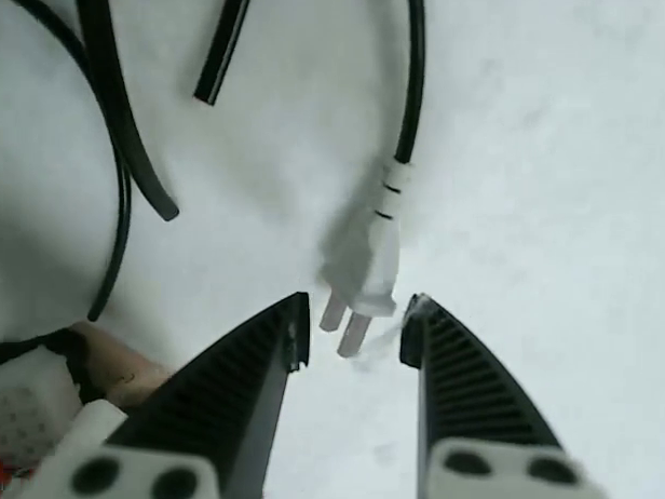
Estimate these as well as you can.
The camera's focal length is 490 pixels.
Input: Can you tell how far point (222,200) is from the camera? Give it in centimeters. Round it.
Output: around 14 cm
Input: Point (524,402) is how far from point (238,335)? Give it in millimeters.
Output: around 62 mm
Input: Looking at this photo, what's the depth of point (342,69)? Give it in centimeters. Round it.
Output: around 11 cm
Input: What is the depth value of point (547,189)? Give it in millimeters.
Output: around 125 mm
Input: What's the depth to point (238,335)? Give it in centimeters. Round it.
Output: around 11 cm
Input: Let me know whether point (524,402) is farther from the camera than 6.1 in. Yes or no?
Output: no
